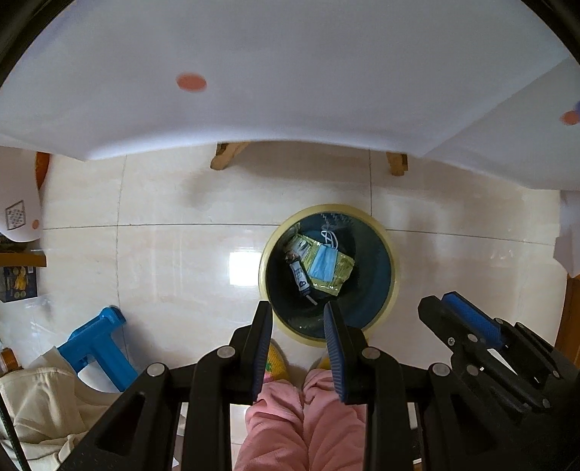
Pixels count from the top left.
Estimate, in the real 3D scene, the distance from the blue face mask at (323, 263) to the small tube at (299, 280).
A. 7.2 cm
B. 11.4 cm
A. 7.2 cm
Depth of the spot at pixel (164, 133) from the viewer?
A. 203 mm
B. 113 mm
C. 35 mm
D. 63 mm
B. 113 mm
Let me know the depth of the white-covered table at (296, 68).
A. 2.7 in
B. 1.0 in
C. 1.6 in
A. 2.7 in
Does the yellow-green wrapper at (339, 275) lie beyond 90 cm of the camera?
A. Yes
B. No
B. No
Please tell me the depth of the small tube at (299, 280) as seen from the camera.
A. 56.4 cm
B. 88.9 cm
A. 56.4 cm
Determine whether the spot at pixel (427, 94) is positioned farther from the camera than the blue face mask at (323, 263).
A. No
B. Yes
A. No
